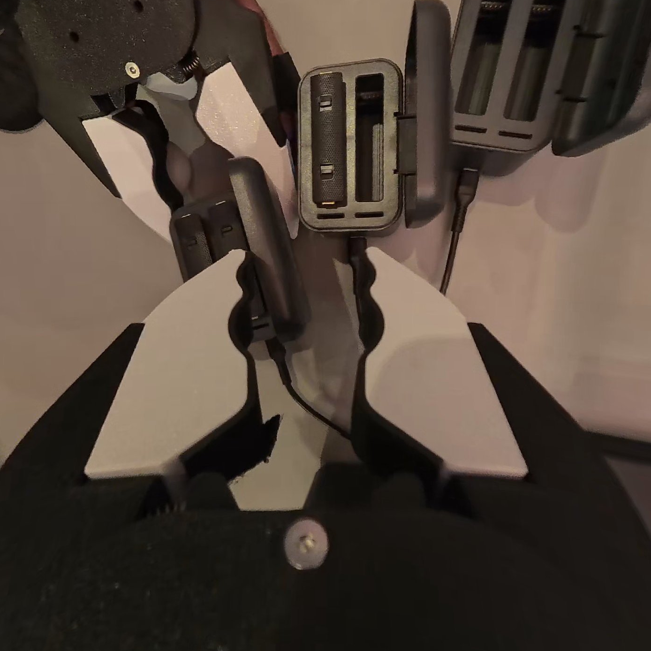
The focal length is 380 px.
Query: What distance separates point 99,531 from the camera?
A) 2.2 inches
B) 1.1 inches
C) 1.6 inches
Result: A
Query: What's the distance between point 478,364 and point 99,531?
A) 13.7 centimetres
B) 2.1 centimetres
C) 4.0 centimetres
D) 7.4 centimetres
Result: D
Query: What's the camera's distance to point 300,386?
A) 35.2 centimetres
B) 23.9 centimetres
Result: B
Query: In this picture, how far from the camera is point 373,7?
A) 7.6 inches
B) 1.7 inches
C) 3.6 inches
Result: A
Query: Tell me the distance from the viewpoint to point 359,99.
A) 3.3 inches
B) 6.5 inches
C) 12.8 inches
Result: B
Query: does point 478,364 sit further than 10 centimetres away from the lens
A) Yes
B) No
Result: B
